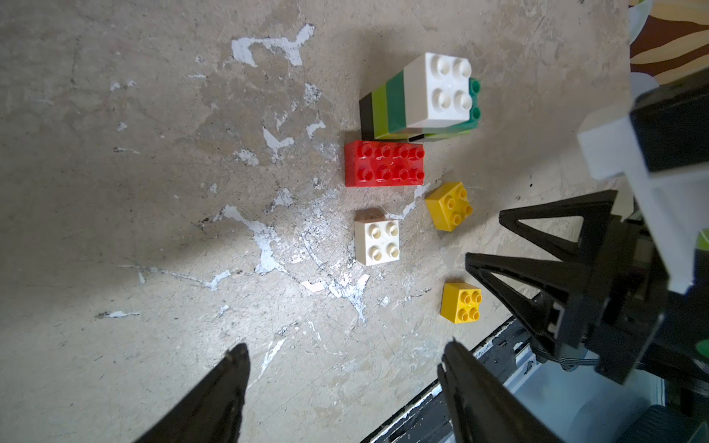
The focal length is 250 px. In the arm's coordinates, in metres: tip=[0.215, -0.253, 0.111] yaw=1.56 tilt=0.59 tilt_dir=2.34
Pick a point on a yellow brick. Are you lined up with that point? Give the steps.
Yellow brick: at (461, 294)
Going straight down, the gripper lands at: (292, 281)
Offset right in the picture ≈ 0.158 m
Offset up in the picture ≈ -0.028 m
Picture right, in the arm's axes = (cos(yaw), sin(yaw)) = (cos(1.56), sin(1.56)) = (0.011, 1.000)
Picture up, in the arm's axes = (-sin(yaw), cos(yaw)) = (-1.000, 0.011)
Move = offset right × picture right + offset up × picture up = 0.158 × (0.011, 1.000) + (-0.028) × (-1.000, 0.011) = (0.030, 0.158) m
New position = tip + move = (0.215, -0.253) + (0.030, 0.158) = (0.245, -0.095) m
Length of the move = √(0.030² + 0.158²) = 0.161 m
Lined up (within 0.02 m)? 0.161 ≥ 0.02, so no
